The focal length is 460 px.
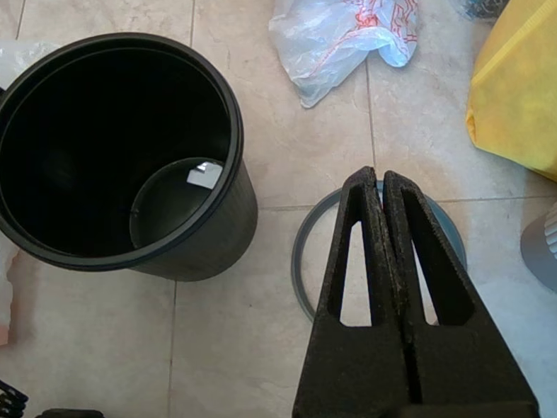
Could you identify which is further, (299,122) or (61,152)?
(299,122)

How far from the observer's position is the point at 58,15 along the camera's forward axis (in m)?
0.862

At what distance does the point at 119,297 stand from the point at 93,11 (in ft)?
1.685

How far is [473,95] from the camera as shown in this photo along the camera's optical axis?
681 millimetres

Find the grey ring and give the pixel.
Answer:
[305, 258]

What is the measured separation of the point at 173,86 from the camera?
58.3cm

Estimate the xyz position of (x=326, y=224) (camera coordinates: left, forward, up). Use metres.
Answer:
(-0.075, 0.695, -0.025)

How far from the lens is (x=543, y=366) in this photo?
1.970 ft

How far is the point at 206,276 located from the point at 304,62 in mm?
362

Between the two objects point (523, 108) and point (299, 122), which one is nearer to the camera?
point (523, 108)

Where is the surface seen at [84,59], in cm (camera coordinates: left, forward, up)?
(20.9, 53.3, 16.3)

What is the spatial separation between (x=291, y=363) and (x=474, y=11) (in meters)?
0.656

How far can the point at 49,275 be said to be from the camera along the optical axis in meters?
0.710

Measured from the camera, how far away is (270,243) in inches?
27.37

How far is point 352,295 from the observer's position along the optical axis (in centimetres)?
66.1

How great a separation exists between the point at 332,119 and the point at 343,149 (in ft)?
0.182

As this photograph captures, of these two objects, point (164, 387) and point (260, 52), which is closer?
point (164, 387)

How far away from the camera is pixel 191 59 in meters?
0.500
